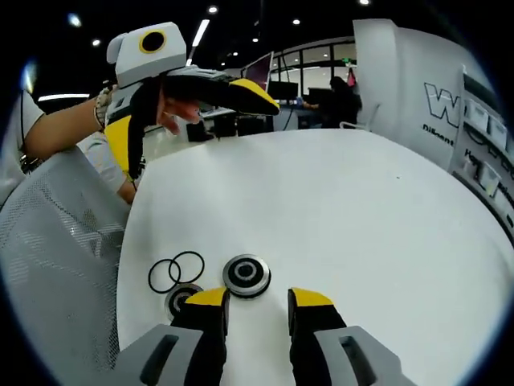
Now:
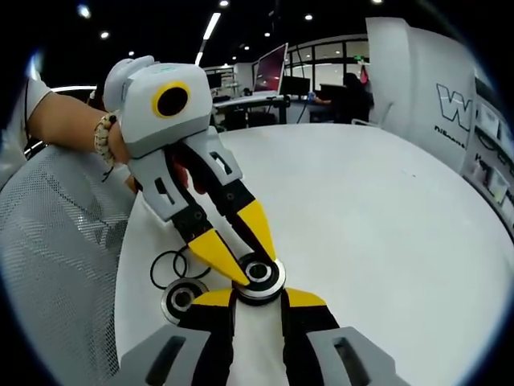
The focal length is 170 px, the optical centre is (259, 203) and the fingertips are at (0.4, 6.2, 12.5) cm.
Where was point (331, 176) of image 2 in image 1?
[316, 182]
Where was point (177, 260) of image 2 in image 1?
[171, 267]
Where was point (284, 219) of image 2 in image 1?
[272, 223]
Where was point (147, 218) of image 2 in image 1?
[142, 227]
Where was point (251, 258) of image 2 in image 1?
[241, 259]
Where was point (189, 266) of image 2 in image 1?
[183, 271]
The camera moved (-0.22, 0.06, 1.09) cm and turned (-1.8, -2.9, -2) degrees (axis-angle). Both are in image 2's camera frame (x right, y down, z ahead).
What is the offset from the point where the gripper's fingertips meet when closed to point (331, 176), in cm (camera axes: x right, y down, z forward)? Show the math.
Match in image 1: (316, 182)
Lens distortion: small
Without the rotation = (316, 182) rotated by (1.8, 2.9, 2) degrees = (327, 178)
Parallax in x = 327 - 331 = -4 px, too small to triangulate
Estimated depth ≈ 26.6 cm
Right of the camera ≈ 12.1 cm
Down from the camera ≈ -4.5 cm
From the fingertips = (right, down, depth) - fingertips = (12.1, -4.5, 26.6) - (0.4, 6.2, 12.5) = (11.7, -10.7, 14.1) cm
Between the fingers? no
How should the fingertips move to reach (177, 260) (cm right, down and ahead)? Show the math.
Match in image 1: (171, 267)
Lens distortion: too large to triangulate
Estimated depth ≈ 15.1 cm
Right of the camera ≈ -8.3 cm
Down from the camera ≈ 5.8 cm
From the fingertips = (right, down, depth) - fingertips = (-8.3, 5.8, 15.1) - (0.4, 6.2, 12.5) = (-8.7, -0.4, 2.6) cm
Between the fingers? no
